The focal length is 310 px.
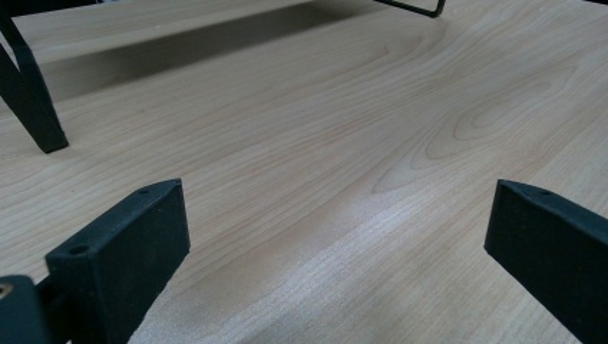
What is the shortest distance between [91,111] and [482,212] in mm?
236

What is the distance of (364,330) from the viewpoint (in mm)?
108

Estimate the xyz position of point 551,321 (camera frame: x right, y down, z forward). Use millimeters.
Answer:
(89, 54, 111)

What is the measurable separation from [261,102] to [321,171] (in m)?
0.08

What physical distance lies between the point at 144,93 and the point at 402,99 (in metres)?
0.18

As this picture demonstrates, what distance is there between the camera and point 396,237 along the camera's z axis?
136 millimetres

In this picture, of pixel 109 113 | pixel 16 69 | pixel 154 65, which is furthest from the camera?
pixel 154 65

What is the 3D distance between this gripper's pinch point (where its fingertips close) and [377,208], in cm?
4.4

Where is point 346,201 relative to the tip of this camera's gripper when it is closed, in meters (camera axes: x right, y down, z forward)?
(0.010, 0.008, 0.037)

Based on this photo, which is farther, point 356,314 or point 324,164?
point 324,164

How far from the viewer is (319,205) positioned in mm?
148

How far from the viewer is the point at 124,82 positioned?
22.7 centimetres

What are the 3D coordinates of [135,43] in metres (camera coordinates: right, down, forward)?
(-0.149, -0.114, 0.275)

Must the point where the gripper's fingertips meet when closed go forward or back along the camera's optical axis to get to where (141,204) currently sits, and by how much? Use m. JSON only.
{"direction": "back", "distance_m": 0.038}

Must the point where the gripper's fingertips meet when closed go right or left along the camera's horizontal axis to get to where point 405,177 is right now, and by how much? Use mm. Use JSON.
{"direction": "right", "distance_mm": 43}

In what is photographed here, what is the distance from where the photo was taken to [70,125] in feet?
0.62

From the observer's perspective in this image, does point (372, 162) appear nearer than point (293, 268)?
No

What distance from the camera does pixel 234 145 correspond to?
178 millimetres

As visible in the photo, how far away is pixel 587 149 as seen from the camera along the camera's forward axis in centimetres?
18.0

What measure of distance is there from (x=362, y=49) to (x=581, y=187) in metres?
0.19

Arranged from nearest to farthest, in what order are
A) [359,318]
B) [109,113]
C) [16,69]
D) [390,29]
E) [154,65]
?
[359,318]
[16,69]
[109,113]
[154,65]
[390,29]

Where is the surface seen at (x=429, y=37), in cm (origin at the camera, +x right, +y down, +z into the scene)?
(12.0, -12.7, 29.2)

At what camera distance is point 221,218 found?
0.14 m

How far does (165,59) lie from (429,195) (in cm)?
22.9

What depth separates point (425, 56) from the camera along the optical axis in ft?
0.87

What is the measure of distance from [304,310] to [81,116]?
0.607ft

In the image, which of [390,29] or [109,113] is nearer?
[109,113]
